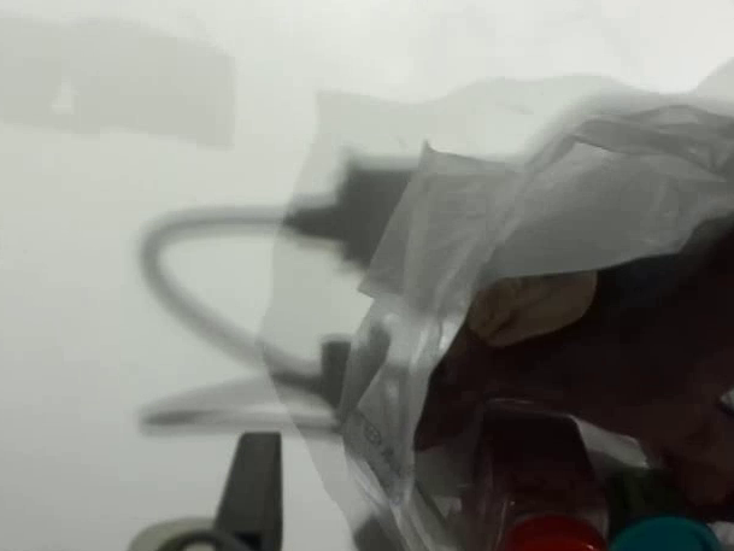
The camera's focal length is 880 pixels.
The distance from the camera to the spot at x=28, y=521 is 17.7 inches.
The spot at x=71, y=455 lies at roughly 17.1 inches from the camera.
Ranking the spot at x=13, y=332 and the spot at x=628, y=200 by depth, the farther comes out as the spot at x=13, y=332.
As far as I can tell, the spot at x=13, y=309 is 16.2 inches from the camera.
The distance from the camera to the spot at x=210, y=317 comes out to 16.0 inches.
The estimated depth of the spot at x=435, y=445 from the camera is 14.2 inches.
